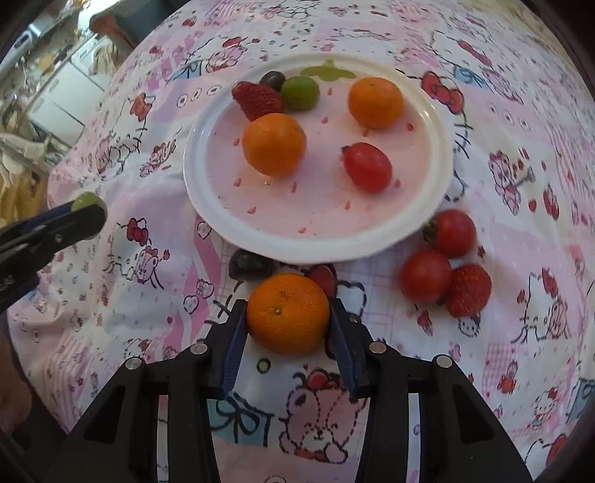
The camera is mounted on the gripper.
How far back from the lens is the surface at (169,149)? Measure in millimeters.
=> 190
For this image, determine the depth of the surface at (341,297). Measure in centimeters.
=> 12.8
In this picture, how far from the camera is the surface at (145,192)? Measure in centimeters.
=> 16.6
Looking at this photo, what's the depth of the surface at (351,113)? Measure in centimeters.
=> 15.2
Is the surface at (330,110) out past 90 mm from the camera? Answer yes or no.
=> yes
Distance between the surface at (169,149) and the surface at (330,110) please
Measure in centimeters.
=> 15.6
